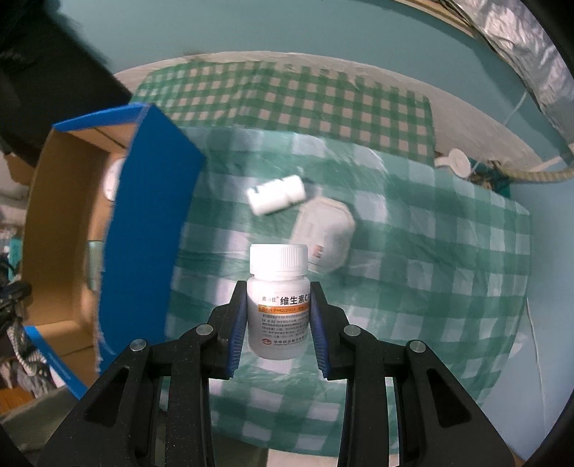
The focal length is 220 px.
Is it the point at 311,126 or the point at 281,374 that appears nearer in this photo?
the point at 281,374

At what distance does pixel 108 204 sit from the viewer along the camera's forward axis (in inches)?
9.42

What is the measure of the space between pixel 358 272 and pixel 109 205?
1.086ft

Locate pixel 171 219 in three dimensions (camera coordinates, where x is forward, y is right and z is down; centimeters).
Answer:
(20.0, -11.4, -1.4)

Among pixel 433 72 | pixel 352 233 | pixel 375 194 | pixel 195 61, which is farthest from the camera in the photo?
pixel 195 61

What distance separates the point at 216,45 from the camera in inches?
21.42

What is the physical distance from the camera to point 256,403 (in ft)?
0.66

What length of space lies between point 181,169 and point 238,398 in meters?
0.26

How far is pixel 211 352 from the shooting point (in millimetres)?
68

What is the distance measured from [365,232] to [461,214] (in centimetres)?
13.0

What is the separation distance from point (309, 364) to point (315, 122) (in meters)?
0.60

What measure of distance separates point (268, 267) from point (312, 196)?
0.14 m

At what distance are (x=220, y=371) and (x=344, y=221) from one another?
0.534ft

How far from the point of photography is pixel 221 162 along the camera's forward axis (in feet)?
0.76

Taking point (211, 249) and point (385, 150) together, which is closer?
point (211, 249)

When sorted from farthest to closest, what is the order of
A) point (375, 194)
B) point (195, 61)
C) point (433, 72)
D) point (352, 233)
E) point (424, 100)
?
point (195, 61) → point (424, 100) → point (433, 72) → point (375, 194) → point (352, 233)

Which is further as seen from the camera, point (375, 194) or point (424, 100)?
point (424, 100)

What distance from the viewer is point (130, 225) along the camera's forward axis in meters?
0.14

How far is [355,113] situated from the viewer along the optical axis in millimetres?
578

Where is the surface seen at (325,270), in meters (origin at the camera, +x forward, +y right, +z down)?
(0.193, 0.034, 0.033)

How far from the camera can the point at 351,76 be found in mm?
570

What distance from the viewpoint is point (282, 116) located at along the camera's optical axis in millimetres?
587

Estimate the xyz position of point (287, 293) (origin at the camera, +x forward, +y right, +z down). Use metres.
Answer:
(0.094, 0.000, 0.026)
